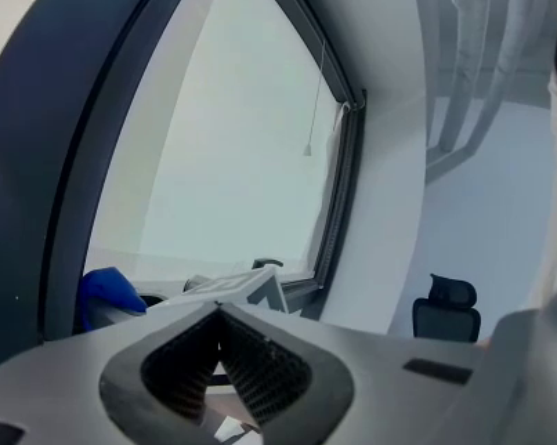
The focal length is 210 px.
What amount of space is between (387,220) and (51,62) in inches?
36.48

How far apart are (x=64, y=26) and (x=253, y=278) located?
0.790 feet

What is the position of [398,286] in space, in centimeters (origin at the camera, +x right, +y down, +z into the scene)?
(43.5, 23.0, 73.8)

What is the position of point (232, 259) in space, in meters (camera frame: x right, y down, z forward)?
(-0.100, 0.085, 0.466)

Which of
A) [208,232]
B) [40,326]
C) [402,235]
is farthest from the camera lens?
[402,235]

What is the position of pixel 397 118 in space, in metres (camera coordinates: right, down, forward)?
(0.518, -0.412, 0.804)

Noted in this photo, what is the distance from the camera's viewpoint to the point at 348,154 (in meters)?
0.838

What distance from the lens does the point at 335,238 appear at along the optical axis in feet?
2.720

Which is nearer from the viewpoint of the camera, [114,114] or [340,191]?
[114,114]

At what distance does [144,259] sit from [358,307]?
76.8cm

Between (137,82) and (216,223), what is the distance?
28.9 centimetres

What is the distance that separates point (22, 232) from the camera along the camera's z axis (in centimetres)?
7.8

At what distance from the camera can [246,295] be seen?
0.126m

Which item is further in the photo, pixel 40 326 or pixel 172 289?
pixel 172 289

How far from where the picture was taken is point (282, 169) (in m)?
0.558

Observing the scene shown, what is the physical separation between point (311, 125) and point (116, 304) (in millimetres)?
696

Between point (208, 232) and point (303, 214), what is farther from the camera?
point (303, 214)

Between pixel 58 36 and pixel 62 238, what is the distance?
6.78 inches

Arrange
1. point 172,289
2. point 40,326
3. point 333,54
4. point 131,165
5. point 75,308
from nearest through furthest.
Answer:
point 40,326
point 75,308
point 131,165
point 172,289
point 333,54

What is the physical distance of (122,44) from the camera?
119 millimetres

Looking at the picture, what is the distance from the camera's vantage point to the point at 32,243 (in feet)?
0.281

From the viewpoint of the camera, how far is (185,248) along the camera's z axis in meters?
0.347

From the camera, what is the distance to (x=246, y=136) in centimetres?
41.5
